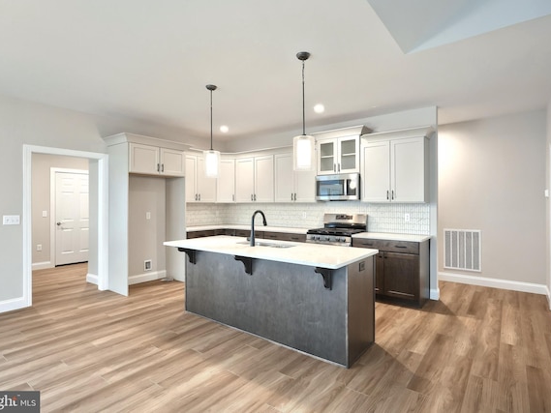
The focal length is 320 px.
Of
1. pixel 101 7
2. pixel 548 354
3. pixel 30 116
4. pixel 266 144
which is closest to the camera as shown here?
pixel 101 7

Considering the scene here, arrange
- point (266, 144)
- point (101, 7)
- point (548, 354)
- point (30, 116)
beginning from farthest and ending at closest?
point (266, 144)
point (30, 116)
point (548, 354)
point (101, 7)

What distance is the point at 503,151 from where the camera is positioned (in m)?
4.81

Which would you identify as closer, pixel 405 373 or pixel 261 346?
pixel 405 373

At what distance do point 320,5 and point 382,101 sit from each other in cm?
225

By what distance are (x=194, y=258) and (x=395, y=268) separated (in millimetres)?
2546

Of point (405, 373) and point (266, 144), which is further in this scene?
point (266, 144)

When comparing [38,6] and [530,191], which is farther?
[530,191]

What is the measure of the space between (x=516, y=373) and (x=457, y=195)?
10.8 feet

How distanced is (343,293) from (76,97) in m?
3.94

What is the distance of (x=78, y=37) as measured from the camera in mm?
2631

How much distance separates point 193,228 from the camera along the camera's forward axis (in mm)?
5664

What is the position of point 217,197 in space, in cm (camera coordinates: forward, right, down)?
(616, -110, -17)

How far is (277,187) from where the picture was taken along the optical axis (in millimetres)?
5786

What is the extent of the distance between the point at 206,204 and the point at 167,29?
4172 millimetres

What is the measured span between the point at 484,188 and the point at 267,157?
11.8 ft

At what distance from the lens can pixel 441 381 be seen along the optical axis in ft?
7.84

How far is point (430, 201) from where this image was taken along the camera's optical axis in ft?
14.6

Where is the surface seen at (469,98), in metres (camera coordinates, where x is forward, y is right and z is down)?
(3.96, 2.41, -1.35)

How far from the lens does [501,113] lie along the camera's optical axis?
4.67 m

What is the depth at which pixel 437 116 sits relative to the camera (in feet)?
14.6

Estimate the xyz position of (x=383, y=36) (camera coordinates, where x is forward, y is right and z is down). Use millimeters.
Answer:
(2549, 863, -1354)

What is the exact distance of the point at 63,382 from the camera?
2.45 meters
